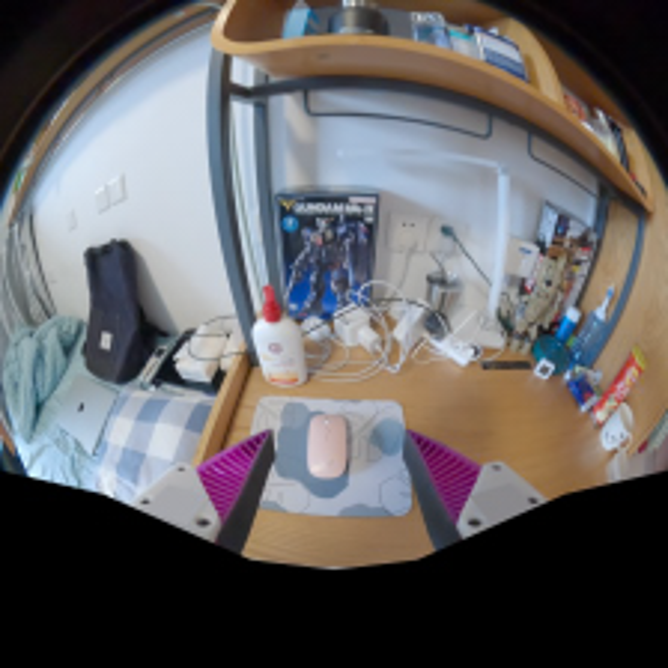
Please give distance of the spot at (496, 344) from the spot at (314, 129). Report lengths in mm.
Straight line: 630 mm.
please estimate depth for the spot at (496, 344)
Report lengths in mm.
Around 543 mm.
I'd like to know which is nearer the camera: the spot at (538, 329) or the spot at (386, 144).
The spot at (386, 144) is closer.
